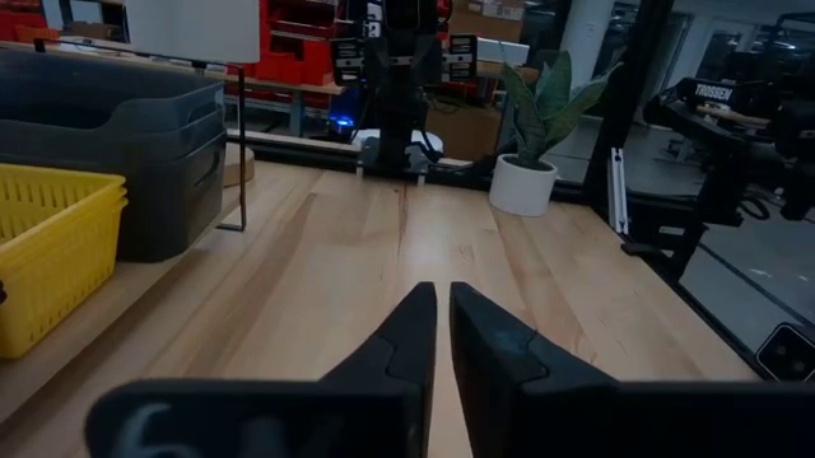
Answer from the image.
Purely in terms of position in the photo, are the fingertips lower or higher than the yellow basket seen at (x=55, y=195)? lower
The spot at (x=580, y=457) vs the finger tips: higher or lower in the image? lower
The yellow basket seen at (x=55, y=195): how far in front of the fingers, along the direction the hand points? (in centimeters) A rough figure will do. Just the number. 19
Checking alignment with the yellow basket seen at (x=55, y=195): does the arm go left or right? left
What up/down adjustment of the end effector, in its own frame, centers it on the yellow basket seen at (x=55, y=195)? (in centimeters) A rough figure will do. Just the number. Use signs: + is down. 2
